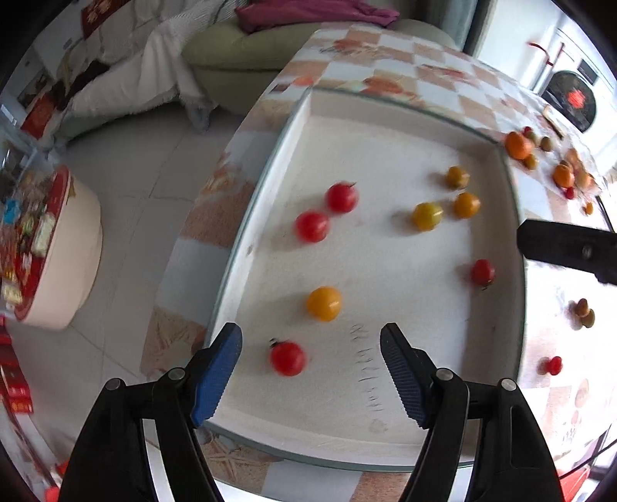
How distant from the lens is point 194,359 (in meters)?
0.080

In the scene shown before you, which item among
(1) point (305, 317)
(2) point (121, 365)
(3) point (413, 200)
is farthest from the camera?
(2) point (121, 365)

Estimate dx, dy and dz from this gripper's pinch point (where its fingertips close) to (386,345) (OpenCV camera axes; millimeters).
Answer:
(36, 4, -26)

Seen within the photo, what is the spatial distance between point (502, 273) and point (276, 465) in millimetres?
233

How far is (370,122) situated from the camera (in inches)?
8.20

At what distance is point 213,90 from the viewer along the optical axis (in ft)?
2.338

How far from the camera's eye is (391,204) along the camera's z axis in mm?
177

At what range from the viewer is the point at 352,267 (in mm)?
163

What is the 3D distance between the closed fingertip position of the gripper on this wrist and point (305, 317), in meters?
0.024

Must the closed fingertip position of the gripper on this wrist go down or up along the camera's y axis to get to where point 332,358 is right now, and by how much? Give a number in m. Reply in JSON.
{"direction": "down", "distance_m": 0.026}

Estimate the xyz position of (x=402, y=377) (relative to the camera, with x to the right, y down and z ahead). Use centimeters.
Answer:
(3.7, 4.6, 8.4)

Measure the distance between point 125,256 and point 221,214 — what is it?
0.970 metres

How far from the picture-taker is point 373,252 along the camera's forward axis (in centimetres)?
16.5

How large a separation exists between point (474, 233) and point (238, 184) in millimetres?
211

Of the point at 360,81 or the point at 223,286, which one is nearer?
the point at 223,286

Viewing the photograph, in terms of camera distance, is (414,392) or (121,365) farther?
(121,365)

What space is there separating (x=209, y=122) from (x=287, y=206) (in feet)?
3.879

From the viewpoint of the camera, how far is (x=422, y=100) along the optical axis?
22.8 cm

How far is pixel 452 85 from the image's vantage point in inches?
9.69

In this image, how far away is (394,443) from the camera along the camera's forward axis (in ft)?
0.407

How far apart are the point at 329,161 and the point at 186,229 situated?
0.138 metres

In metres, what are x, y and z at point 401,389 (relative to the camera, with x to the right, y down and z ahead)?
(0.037, 0.051, 0.083)

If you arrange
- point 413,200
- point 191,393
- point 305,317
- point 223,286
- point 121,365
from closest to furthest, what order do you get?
point 191,393, point 223,286, point 305,317, point 413,200, point 121,365

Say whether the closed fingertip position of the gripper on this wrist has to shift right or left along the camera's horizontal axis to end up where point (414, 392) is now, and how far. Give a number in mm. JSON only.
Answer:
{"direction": "right", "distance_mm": 37}

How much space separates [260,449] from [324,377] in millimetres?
63

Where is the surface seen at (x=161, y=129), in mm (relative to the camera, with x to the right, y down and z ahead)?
(-875, -786, 1029)

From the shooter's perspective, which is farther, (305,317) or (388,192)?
(388,192)
